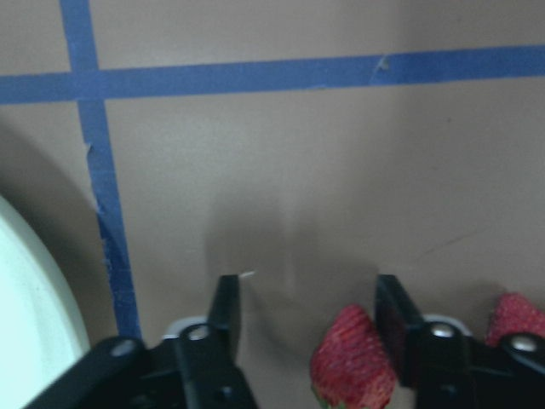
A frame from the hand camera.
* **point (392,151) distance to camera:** 13.8 centimetres.
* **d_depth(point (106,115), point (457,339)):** 3.2 centimetres.
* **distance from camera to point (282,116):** 13.6 centimetres.
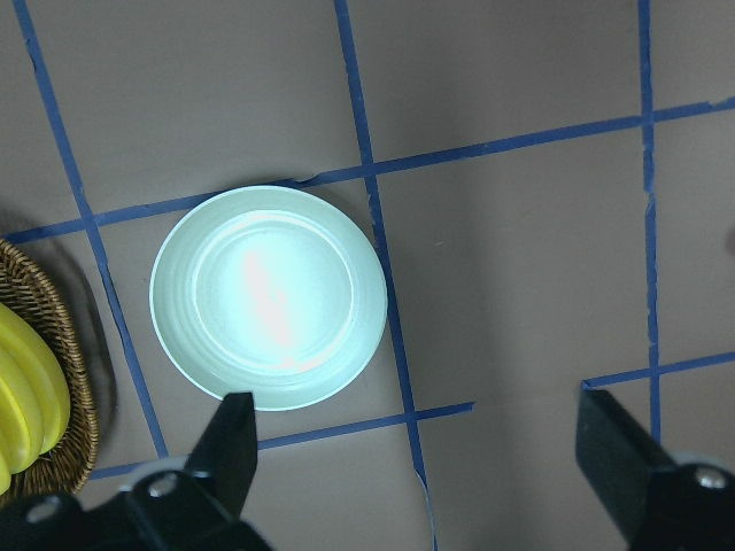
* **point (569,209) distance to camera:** 46.9 centimetres.
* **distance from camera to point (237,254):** 45.6 centimetres.
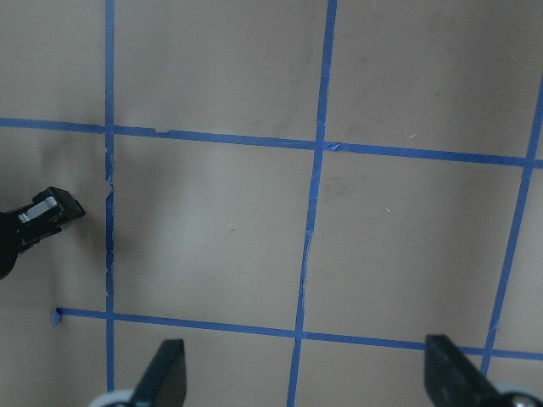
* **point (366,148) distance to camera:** 45.0 centimetres.
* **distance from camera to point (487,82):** 42.8 centimetres.
